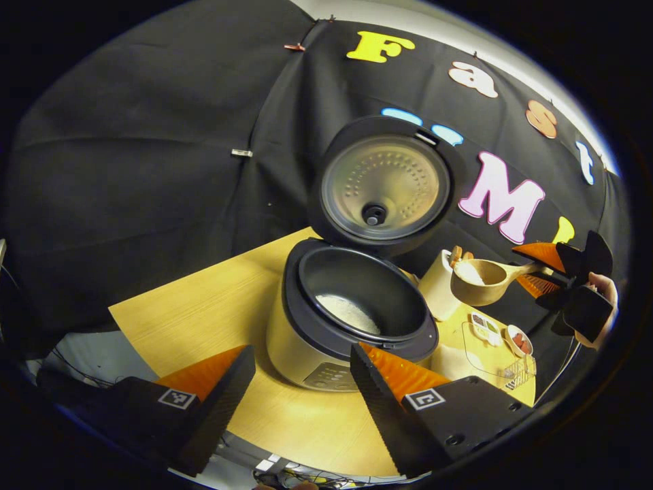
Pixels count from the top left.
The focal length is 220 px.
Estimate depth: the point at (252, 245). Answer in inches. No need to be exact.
~39 inches
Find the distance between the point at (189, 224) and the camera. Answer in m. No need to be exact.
~0.74 metres
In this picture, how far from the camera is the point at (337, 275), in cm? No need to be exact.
~38 centimetres
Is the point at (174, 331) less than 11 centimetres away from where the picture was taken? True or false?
False
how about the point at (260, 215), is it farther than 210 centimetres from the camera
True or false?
False
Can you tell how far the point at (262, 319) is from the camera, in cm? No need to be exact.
~34 centimetres
